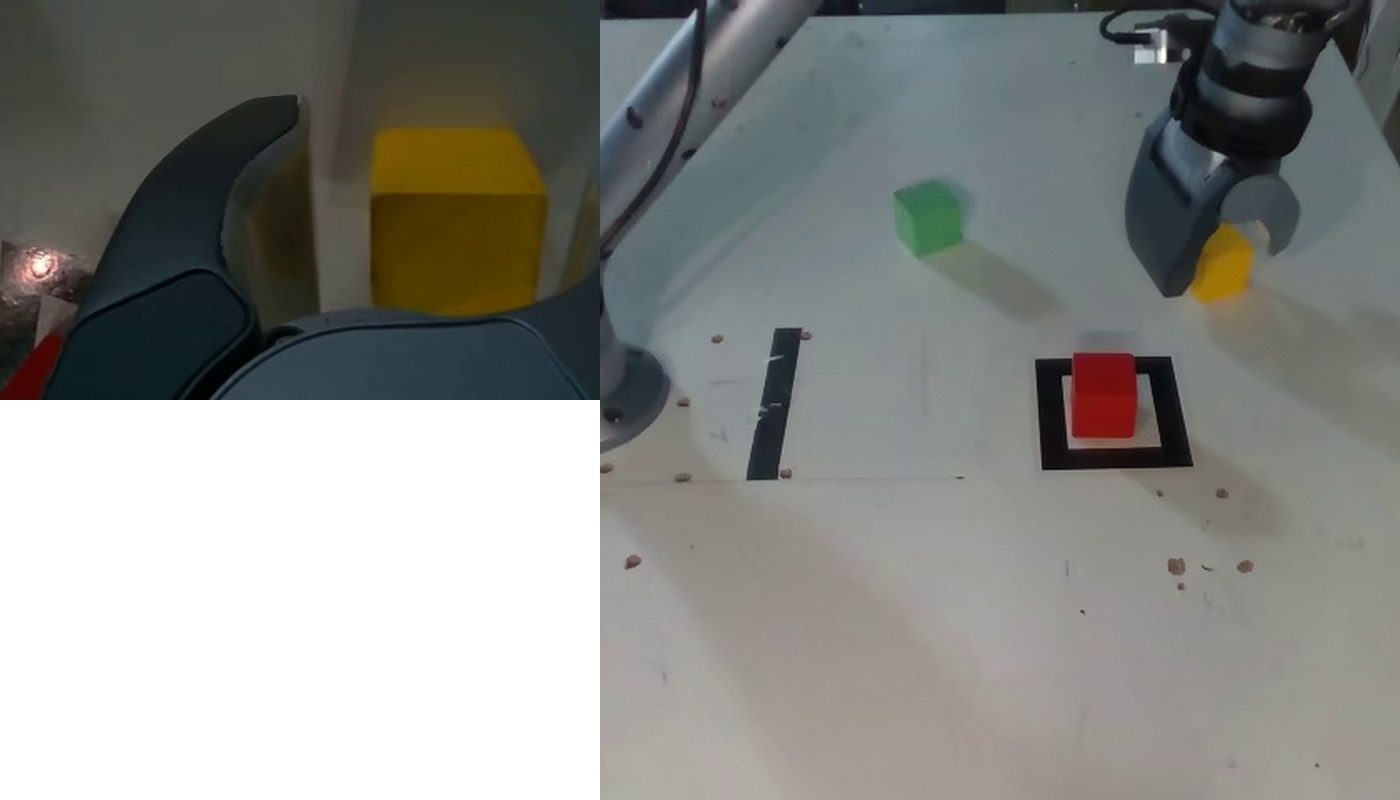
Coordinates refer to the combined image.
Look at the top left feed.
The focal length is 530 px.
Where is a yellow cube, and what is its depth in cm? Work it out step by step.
Pixel: (457, 219)
Opposite edges: (370, 221), (545, 221)
Span in the image = 545 - 370 = 175 px
Real span: about 4.0 cm
Depth = focal length * real span / span in the image = 530 * 4.0 / 175 = 12.1 cm
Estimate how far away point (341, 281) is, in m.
0.185
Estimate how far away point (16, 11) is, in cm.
15.8
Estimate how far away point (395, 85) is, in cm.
15.1
